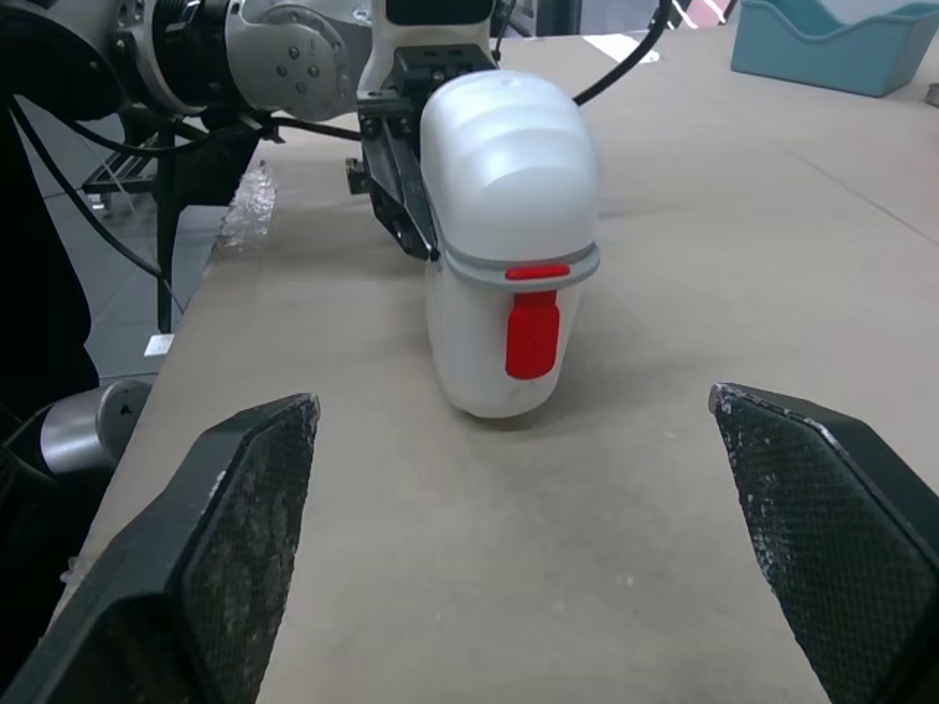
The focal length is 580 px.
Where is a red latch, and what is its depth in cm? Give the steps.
Pixel: (536, 332)
Edge pixels: (506, 333), (558, 336)
Span in the image = √((558 - 506)² + (336 - 333)²) = 52 px
True span ≈ 1.4 cm
Depth = focal length × true span / span in the image = 580 × 1.4 / 52 = 15.6 cm
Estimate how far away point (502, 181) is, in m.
0.141
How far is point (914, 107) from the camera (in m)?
0.481
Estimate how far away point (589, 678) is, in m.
0.132
